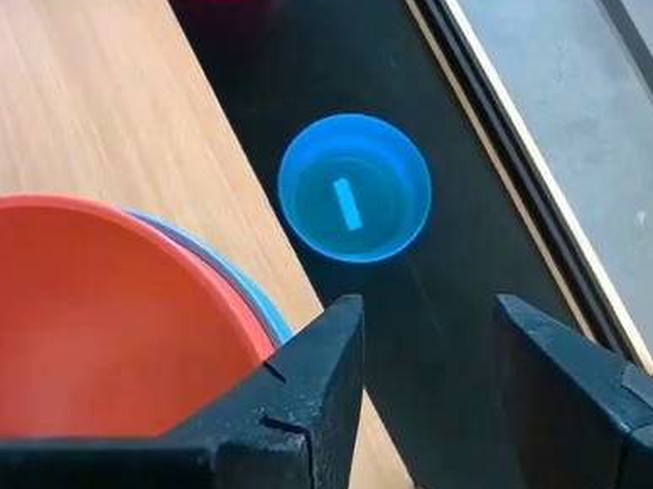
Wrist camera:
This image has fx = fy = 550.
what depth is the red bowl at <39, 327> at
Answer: roughly 20 cm
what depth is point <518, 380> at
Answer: roughly 9 cm
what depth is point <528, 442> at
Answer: roughly 8 cm
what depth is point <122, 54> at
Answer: roughly 32 cm
